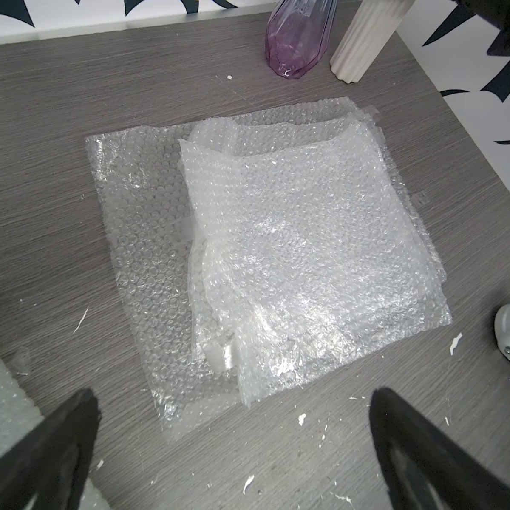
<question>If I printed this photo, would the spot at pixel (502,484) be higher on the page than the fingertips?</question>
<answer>no</answer>
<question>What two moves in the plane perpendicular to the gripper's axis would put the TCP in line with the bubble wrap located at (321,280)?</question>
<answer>right: 11 centimeters, down: 10 centimeters</answer>
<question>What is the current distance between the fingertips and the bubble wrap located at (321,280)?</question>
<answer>27 centimeters</answer>
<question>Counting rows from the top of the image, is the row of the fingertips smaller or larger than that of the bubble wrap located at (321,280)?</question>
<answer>larger</answer>
